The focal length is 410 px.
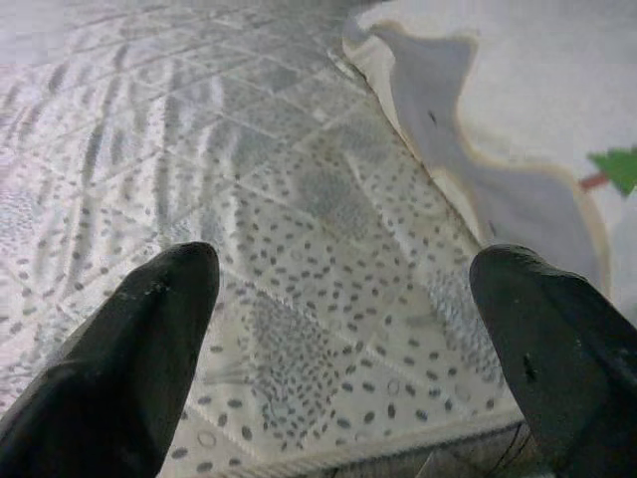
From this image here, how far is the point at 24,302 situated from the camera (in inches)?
11.60

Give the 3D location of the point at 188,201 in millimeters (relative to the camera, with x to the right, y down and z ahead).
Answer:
(-128, -36, 388)

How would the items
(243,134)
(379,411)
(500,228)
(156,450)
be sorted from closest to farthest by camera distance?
1. (156,450)
2. (379,411)
3. (500,228)
4. (243,134)

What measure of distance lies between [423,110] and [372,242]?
0.169 meters

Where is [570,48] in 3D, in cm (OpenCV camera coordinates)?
(20.8, -16.0, 33.8)

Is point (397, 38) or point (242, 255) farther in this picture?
point (397, 38)

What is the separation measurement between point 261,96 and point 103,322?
537mm

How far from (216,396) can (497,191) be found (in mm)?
266

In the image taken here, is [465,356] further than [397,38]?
No

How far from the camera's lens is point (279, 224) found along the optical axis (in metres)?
0.379

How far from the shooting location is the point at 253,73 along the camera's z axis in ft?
1.984

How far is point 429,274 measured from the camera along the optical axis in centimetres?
36.1

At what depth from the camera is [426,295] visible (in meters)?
0.342

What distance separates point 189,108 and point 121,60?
182mm

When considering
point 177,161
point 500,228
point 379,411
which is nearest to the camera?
point 379,411

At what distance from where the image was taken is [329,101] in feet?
1.862

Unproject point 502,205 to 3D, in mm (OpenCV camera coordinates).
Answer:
(146, -27, 329)

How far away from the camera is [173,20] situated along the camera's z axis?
73.0 cm

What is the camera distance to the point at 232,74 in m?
0.595

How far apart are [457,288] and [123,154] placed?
1.194 feet

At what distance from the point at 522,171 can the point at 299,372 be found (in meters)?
0.227

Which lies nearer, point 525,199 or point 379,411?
point 379,411

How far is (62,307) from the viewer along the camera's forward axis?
0.966ft
